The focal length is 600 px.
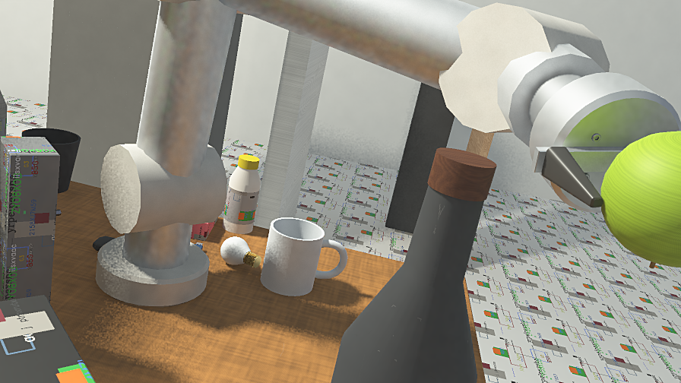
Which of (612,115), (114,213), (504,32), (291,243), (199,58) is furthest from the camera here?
(291,243)

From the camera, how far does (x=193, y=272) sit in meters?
0.676

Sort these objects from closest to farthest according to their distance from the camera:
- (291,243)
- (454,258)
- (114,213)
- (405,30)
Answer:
(454,258) < (405,30) < (114,213) < (291,243)

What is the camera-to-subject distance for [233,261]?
30.48 inches

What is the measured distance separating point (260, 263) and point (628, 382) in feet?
6.212

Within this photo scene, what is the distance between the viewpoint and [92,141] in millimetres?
1969

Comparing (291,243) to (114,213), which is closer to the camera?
(114,213)

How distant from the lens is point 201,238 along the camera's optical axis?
2.742 feet

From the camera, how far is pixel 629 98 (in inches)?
13.11

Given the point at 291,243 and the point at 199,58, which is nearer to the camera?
the point at 199,58

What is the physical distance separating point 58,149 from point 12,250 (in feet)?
1.309

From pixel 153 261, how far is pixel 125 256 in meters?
0.036

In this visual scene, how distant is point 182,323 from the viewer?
0.639m

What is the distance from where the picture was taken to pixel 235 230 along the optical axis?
0.883 m

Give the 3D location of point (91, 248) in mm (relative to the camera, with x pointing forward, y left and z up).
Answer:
(751, 312, -71)

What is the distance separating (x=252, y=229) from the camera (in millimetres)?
910

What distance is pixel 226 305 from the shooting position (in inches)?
27.20

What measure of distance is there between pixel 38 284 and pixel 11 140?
0.124 metres

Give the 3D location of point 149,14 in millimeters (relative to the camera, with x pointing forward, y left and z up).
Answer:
(1827, 583, 539)

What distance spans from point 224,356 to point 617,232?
1.380 feet

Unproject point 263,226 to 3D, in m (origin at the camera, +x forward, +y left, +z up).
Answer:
(2.433, 0.313, -0.140)

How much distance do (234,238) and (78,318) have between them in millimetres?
223

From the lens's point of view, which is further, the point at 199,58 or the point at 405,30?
the point at 199,58
